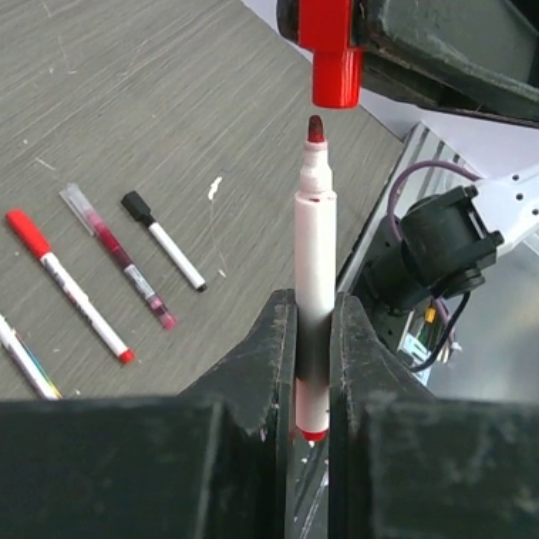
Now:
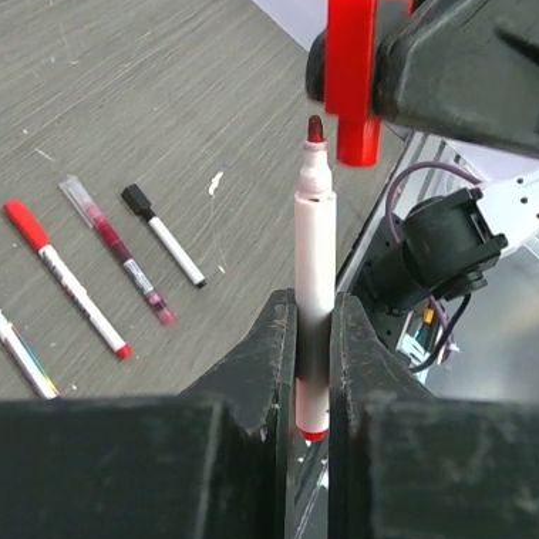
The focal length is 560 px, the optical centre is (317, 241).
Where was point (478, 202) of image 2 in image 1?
[473, 200]
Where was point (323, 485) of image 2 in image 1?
[325, 486]
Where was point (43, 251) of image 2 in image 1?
[45, 258]
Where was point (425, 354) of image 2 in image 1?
[427, 354]
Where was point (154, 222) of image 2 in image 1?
[154, 228]
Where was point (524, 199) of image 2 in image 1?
[519, 196]
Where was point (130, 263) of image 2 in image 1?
[131, 269]
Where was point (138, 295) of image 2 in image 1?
[139, 300]
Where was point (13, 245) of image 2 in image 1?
[15, 253]
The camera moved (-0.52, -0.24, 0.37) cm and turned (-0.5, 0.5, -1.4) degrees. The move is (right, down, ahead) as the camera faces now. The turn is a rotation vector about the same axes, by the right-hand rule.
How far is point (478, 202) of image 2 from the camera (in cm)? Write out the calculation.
Same point in image 1: (473, 200)
Lens distortion: small
With the camera's turn undone = (473, 200) rotated by (0.5, -0.5, 1.4) degrees = (469, 199)
Shift in x = 469 - 478 = -9 px, too small to triangulate
Depth by eye ≈ 48.1 cm
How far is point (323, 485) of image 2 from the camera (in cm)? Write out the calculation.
Same point in image 1: (325, 486)
Lens distortion: small
With the camera's turn undone = (325, 486) rotated by (0.5, -0.5, 1.4) degrees = (314, 480)
Shift in x = 314 - 323 = -9 px, too small to triangulate
Depth by eye ≈ 45.0 cm
